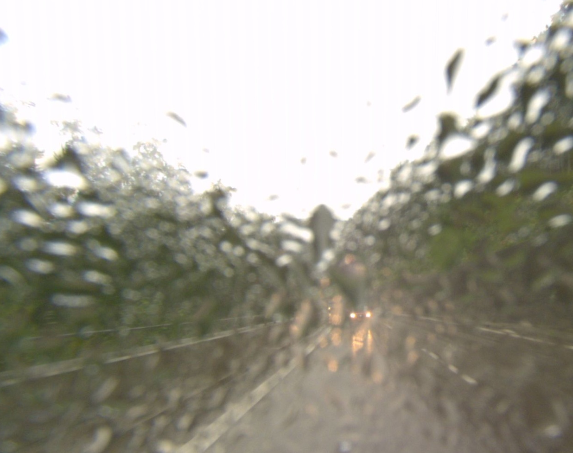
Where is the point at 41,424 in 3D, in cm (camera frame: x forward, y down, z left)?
(481, 218, 264)

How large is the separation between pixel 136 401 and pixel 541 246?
62.9ft

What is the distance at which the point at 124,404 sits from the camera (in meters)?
6.34

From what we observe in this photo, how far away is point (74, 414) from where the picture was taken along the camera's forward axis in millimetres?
5368

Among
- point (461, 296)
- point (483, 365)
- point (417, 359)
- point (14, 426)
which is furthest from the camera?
point (461, 296)

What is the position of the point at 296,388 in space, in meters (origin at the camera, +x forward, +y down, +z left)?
(7.65, 3.05, -0.19)

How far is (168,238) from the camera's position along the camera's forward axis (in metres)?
26.5

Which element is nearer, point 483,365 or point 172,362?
point 172,362

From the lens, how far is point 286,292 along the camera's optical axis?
58.3 meters

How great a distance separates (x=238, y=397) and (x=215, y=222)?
4556cm

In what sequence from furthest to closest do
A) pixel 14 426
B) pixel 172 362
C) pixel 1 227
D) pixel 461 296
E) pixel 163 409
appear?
pixel 461 296 → pixel 1 227 → pixel 172 362 → pixel 163 409 → pixel 14 426

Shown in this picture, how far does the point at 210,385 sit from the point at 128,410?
2.13 meters

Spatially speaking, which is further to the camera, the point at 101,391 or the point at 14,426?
the point at 101,391

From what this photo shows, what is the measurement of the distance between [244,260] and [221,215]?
1993 centimetres

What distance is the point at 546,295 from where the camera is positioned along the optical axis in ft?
53.9

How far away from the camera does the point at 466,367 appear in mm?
9566

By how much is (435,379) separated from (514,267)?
1603cm

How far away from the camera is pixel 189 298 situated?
2769 centimetres

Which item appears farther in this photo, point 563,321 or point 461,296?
point 461,296

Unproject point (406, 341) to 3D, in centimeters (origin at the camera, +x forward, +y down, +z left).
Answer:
(1708, 487, -515)

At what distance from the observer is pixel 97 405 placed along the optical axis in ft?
18.9

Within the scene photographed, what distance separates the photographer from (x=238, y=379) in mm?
9141

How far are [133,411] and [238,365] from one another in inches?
190
